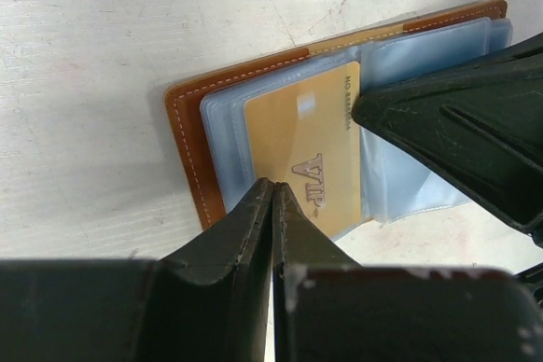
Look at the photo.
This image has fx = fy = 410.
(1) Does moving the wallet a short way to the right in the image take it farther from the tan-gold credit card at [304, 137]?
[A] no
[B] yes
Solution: [A]
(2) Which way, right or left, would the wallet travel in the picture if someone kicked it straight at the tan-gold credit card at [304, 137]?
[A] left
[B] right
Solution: [B]
